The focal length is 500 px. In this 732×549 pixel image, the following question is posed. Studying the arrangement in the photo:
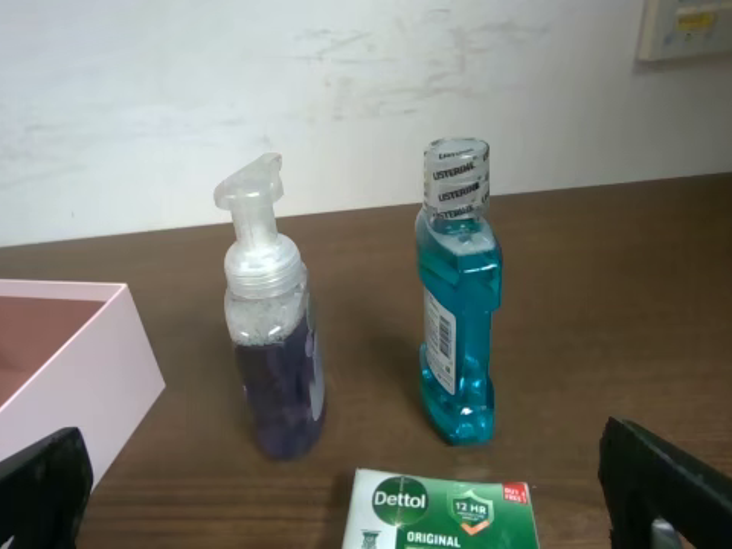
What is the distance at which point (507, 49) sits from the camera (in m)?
0.538

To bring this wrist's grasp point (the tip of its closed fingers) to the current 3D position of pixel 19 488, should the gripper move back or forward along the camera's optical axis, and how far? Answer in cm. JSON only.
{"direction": "back", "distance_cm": 2.4}

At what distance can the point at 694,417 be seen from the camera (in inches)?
12.30

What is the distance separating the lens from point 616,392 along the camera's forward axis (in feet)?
1.093

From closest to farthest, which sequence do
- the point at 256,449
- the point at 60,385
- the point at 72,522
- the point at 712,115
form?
the point at 72,522 < the point at 60,385 < the point at 256,449 < the point at 712,115

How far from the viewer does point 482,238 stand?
0.242 m

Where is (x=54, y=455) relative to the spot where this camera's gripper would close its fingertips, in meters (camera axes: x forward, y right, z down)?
(-0.015, -0.045, -0.004)

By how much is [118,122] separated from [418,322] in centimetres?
42.3

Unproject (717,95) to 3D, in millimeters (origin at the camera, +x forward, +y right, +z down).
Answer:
(570, 384, -197)

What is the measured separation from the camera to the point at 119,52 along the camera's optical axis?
0.518 metres

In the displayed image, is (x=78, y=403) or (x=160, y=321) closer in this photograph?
(x=78, y=403)

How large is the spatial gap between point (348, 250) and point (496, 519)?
1.115 feet

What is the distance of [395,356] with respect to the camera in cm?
37.8

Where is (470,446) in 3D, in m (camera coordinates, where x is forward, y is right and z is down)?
(0.303, 0.062, 0.103)

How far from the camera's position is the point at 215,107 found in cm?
55.4

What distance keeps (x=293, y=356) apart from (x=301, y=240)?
1.021 ft

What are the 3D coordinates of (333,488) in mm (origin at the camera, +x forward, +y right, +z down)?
(283, -19, 123)

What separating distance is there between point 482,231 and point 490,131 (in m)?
0.377

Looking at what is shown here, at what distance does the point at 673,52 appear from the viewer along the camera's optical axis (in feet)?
1.763

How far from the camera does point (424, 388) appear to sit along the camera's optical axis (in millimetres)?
317

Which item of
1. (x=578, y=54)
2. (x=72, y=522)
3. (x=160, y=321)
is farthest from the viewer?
(x=578, y=54)

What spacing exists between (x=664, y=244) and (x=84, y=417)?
1.670 feet

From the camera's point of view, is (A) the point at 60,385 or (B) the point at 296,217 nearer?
(A) the point at 60,385

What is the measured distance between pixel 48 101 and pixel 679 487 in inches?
26.12

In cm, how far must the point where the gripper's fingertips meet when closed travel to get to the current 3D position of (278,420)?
20.0

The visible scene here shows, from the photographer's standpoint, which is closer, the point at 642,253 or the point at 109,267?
the point at 642,253

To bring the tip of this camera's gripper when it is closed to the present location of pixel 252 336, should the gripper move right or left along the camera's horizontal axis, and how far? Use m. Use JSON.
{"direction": "left", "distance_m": 0.051}
